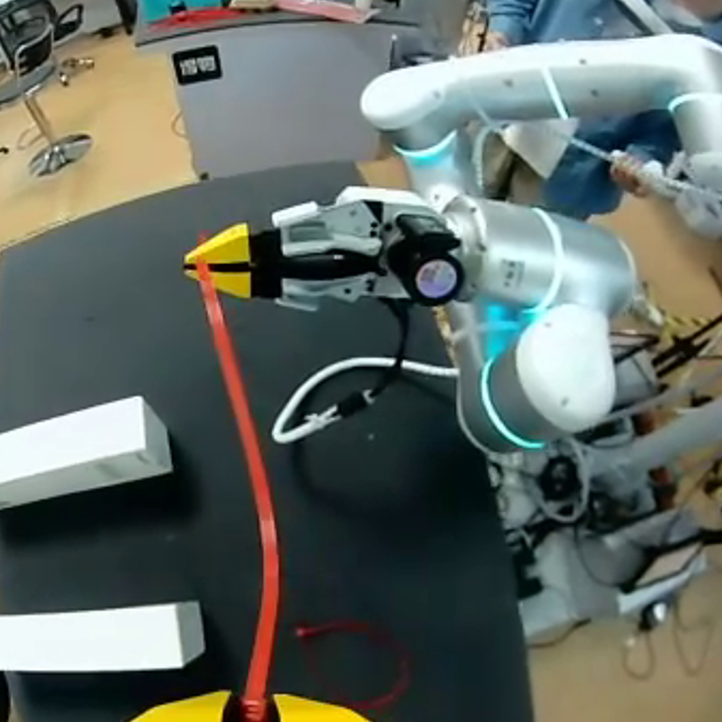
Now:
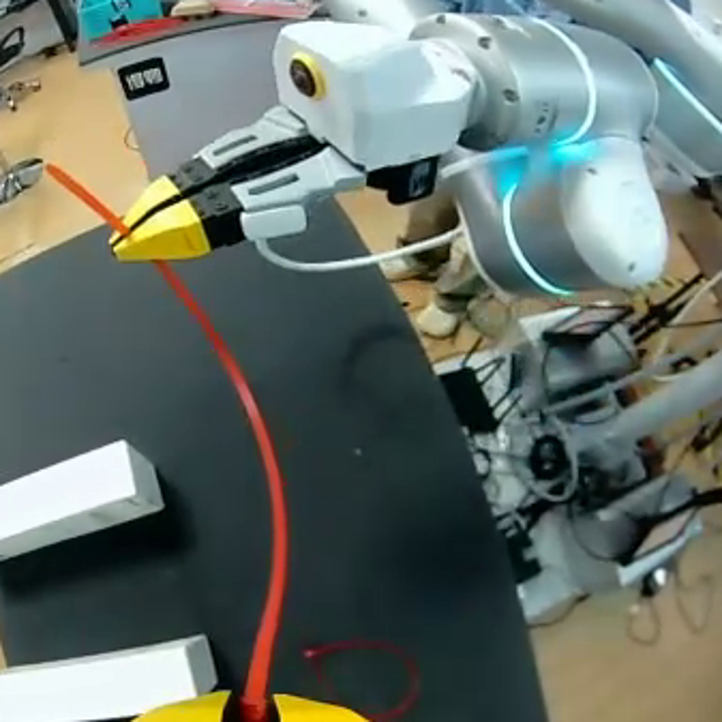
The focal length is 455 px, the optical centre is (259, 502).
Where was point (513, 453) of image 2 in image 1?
[525, 470]
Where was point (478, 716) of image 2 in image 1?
[465, 718]
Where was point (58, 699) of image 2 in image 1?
[44, 648]
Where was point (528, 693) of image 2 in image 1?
[517, 700]
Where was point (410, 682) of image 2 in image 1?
[399, 673]
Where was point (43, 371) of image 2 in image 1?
[69, 330]
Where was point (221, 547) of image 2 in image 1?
[225, 516]
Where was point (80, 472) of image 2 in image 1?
[93, 423]
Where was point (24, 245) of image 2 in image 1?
[62, 215]
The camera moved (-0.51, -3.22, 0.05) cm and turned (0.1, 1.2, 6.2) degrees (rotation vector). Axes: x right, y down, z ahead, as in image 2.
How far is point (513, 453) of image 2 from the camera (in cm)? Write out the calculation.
Match in image 1: (525, 470)
Lens distortion: too large to triangulate
Depth by eye ≈ 118.1 cm
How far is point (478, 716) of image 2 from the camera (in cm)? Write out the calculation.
Match in image 1: (465, 718)
Lens distortion: too large to triangulate
Depth by eye ≈ 49.0 cm
